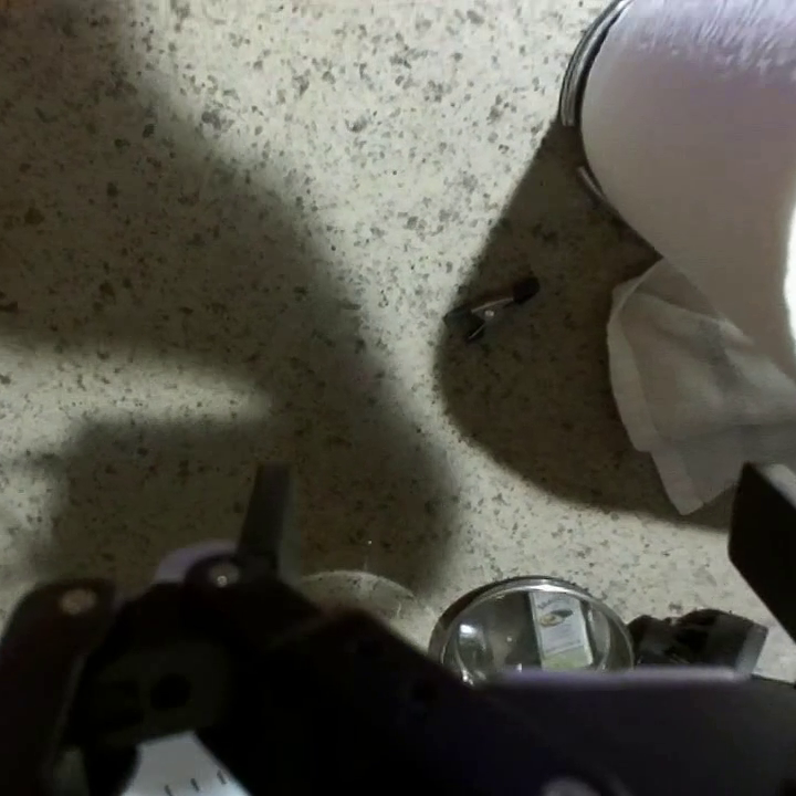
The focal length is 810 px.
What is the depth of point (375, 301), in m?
0.491
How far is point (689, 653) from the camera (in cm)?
52.5
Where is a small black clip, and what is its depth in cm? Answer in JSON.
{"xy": [479, 313], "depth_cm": 47.5}
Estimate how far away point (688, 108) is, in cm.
26.4
